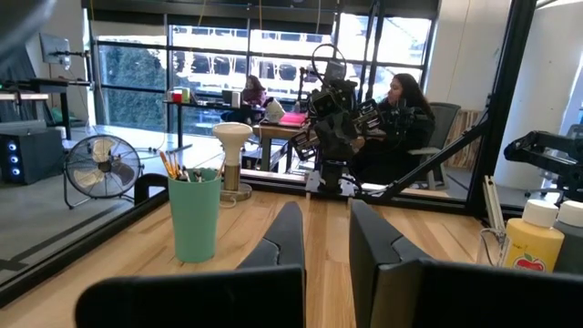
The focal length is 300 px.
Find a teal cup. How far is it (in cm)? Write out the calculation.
Pixel: (195, 196)
Edges: (172, 215), (218, 215)
Apparent size = 218 − 172 = 46 px
True size ≈ 6.5 cm
Distance = focal length × true size ÷ apparent size = 300 × 6.5 ÷ 46 = 42.4 cm
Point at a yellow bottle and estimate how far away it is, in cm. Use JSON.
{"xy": [533, 241], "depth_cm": 30.9}
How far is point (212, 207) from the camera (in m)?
0.44
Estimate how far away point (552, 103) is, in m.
3.52
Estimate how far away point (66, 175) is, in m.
2.46
